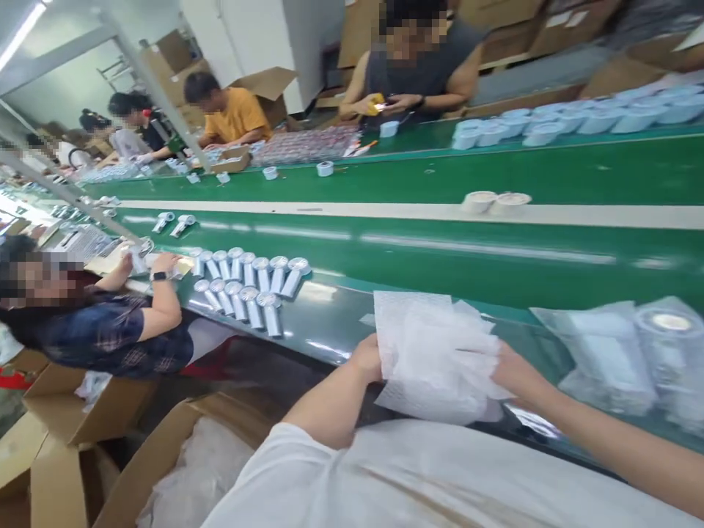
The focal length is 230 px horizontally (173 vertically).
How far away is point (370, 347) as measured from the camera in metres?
0.52

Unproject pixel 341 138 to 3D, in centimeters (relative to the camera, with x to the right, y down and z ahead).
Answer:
(-4.7, -71.5, 109.3)

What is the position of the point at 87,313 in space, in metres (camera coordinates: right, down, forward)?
(-0.675, 0.184, 0.394)

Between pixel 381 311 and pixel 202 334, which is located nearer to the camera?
pixel 381 311

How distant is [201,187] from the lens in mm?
1341

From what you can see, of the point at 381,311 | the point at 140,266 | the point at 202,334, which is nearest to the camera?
the point at 381,311

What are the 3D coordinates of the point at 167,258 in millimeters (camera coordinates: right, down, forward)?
(-629, -27, 665)

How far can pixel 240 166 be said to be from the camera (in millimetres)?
1142

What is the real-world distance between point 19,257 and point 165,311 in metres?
0.44

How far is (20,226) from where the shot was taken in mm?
1064

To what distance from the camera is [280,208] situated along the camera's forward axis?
93.8cm

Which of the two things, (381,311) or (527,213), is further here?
(527,213)

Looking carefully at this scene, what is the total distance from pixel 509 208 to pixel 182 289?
101.8cm

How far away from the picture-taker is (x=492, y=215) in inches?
34.89

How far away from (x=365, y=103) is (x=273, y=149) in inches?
16.83

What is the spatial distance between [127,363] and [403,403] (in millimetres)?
769

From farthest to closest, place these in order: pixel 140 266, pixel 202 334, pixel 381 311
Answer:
pixel 202 334 → pixel 140 266 → pixel 381 311

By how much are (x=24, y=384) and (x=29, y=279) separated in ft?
8.90

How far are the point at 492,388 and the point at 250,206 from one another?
966mm

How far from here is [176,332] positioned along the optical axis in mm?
698

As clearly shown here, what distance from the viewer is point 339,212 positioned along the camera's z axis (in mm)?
926

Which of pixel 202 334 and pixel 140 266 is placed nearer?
pixel 140 266

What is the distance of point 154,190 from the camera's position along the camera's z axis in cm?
142.0
